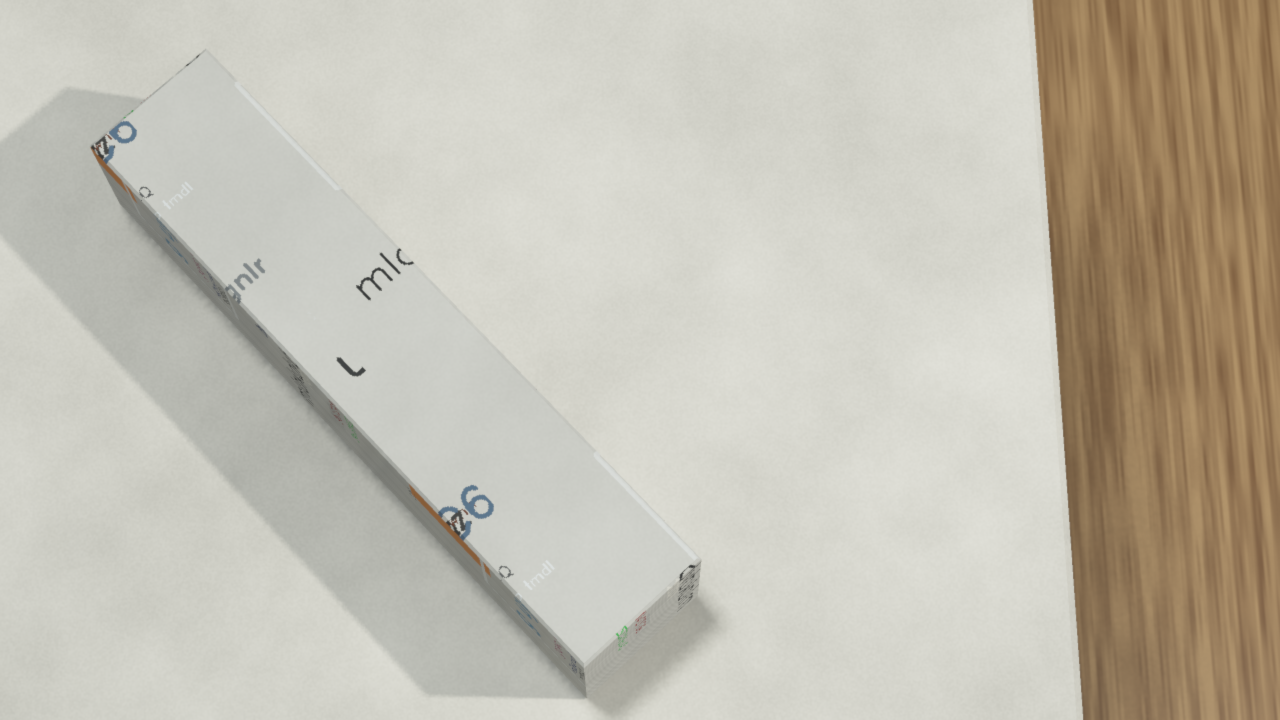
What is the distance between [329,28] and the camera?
0.772m

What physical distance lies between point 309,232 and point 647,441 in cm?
10.6

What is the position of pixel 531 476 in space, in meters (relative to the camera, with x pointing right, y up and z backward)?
(-0.027, -0.029, -0.689)

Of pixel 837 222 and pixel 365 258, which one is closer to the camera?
pixel 365 258

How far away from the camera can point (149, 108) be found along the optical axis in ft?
2.352

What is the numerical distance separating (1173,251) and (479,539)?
1085mm

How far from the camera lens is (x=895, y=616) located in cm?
72.5

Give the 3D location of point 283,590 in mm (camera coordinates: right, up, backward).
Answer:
(-93, -60, -727)

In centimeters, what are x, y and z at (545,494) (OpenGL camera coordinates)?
(-2.3, -3.3, -68.8)

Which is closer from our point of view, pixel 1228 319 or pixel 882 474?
pixel 882 474

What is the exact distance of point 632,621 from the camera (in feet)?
2.230

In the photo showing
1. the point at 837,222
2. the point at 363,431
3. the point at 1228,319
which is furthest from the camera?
the point at 1228,319

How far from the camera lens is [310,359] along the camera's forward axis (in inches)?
27.48

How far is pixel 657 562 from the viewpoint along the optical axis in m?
0.683

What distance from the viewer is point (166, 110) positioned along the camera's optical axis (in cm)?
71.7

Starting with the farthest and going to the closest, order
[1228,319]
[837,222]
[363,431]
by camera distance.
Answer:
1. [1228,319]
2. [837,222]
3. [363,431]

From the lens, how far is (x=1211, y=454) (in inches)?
65.54

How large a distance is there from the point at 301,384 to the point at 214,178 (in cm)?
5.7

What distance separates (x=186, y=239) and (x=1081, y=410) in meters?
1.039

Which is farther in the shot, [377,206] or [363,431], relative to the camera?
[377,206]

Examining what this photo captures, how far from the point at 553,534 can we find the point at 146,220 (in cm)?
14.3

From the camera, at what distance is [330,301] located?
702 millimetres

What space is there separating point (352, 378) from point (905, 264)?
0.157 metres
